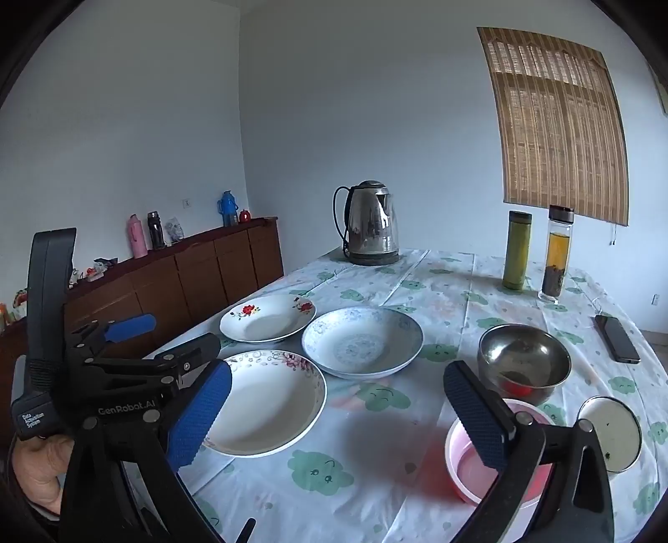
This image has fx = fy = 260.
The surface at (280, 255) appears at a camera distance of 108 in.
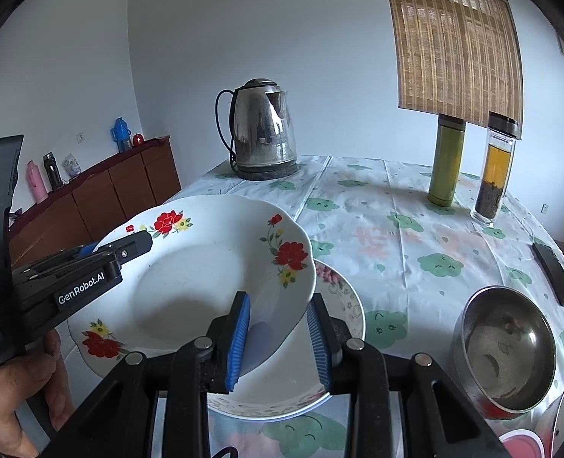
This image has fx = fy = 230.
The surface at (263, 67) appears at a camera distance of 59 in.
